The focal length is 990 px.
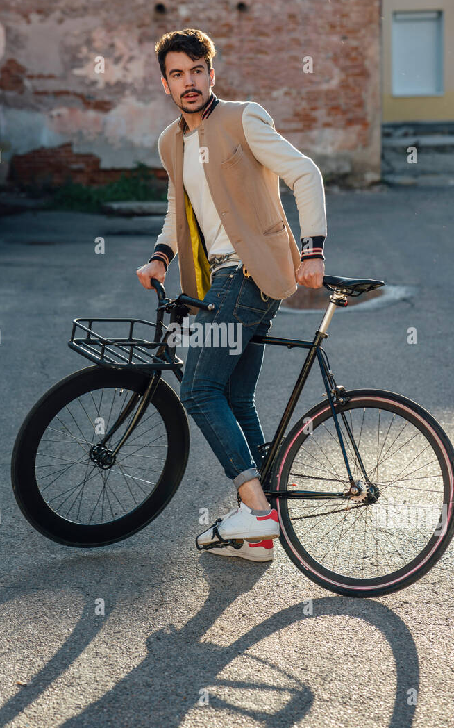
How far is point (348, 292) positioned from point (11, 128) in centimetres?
1558

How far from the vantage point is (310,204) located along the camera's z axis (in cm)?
348

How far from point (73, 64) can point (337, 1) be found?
4827 mm

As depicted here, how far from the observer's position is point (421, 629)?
3337 mm

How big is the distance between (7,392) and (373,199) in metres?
11.8

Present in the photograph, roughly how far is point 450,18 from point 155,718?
2638cm

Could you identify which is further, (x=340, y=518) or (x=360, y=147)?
(x=360, y=147)

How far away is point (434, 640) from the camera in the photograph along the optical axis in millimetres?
3261

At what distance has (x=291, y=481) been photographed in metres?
3.73

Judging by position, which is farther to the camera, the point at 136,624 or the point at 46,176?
the point at 46,176

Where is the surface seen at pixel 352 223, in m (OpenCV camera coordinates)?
(1.79, -2.01, 14.23)

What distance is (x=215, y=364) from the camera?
12.1ft

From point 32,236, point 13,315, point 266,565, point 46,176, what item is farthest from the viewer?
point 46,176

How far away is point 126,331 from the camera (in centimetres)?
800

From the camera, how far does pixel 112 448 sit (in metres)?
3.96

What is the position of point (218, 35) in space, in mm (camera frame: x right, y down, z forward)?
(-156, -5857, 17733)

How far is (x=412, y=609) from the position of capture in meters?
3.50

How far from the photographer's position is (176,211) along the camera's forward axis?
12.7 ft

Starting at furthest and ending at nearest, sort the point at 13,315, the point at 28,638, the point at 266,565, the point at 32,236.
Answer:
the point at 32,236
the point at 13,315
the point at 266,565
the point at 28,638

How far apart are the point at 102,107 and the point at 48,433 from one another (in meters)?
15.1

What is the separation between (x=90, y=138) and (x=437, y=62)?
40.8ft

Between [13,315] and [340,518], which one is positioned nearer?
[340,518]

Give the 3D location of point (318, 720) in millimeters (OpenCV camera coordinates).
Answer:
(257, 1006, 2804)
